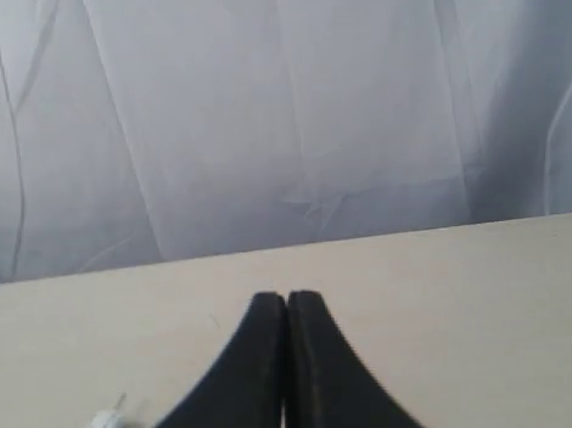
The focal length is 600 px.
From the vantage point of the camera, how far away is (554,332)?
1.851 ft

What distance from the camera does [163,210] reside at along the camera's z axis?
0.898 metres

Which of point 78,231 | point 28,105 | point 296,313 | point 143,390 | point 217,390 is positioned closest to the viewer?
point 217,390

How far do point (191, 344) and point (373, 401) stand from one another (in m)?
0.571

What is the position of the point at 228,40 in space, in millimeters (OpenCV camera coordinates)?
(-75, -226, 769)

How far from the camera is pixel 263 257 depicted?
771 millimetres

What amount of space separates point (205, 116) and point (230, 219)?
16.6 cm

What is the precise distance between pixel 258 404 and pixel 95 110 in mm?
803

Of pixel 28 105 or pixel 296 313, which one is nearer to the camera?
pixel 296 313

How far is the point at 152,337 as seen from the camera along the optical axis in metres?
0.653

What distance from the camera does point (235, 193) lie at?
0.878 metres

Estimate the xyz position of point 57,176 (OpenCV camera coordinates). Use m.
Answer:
(-0.332, -0.055, 0.878)

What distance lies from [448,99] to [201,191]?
37.3 centimetres

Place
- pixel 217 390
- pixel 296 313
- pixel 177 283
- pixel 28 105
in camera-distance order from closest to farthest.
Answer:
pixel 217 390 → pixel 296 313 → pixel 177 283 → pixel 28 105

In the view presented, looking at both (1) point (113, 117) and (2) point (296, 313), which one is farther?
(1) point (113, 117)

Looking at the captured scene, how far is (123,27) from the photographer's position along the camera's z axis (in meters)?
0.764

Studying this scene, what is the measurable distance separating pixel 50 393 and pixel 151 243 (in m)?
0.356

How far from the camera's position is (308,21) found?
2.479ft

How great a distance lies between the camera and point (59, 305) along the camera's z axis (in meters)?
0.741

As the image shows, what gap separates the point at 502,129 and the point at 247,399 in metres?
0.812

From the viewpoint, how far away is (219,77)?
2.603ft

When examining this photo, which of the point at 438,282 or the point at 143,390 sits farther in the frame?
the point at 438,282

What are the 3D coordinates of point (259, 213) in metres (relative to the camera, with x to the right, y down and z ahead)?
(-0.039, -0.001, 0.892)
